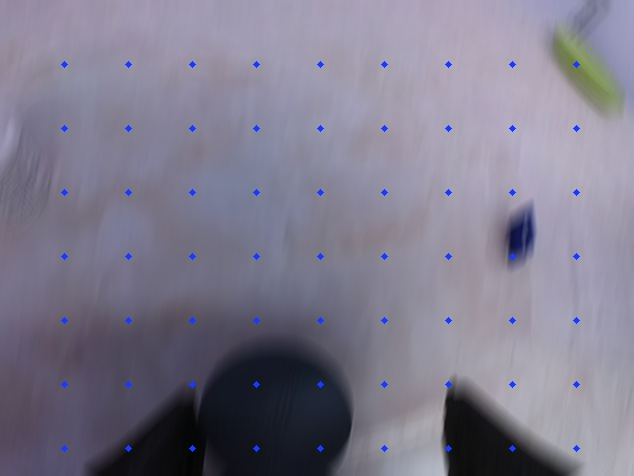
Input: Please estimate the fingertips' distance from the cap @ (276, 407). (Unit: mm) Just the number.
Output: 16
